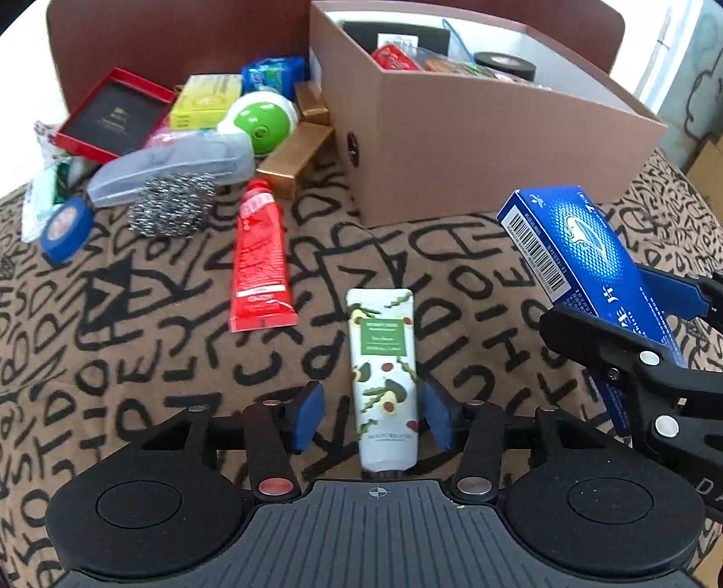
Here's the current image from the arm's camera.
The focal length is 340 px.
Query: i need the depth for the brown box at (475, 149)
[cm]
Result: 19.5 cm.
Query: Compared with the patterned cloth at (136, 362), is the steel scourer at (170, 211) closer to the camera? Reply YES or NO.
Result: NO.
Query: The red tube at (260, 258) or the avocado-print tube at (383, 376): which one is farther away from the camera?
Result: The red tube.
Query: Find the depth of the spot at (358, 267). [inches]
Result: 8.4 in.
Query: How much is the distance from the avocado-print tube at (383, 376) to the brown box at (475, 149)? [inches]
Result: 6.0 in.
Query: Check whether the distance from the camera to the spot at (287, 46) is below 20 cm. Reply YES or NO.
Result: NO.
